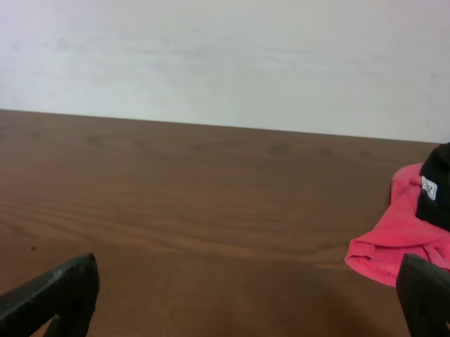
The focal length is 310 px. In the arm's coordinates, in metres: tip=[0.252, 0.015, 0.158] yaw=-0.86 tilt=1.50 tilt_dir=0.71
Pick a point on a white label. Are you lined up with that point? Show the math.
White label: pixel (429, 186)
Going straight down, the gripper lands: below the image
Offset right in the image ≈ 0.260 m
Offset up in the image ≈ 0.302 m
Image right, in the arm's axes = (cos(yaw), sin(yaw)) = (cos(-0.86), sin(-0.86)) = (0.652, -0.758)
Image up, in the arm's axes = (-sin(yaw), cos(yaw)) = (0.758, 0.652)
Move = offset right · image right + offset up · image up = 0.260 · (0.652, -0.758) + 0.302 · (0.758, 0.652) = (0.398, 0.000) m
Goal = tip + move = (0.252, 0.015) + (0.398, 0.000) = (0.650, 0.015) m
Length of the move = √(0.398² + 0.000²) = 0.398 m
Lined up (within 0.02 m)? 0.398 ≥ 0.02, so no
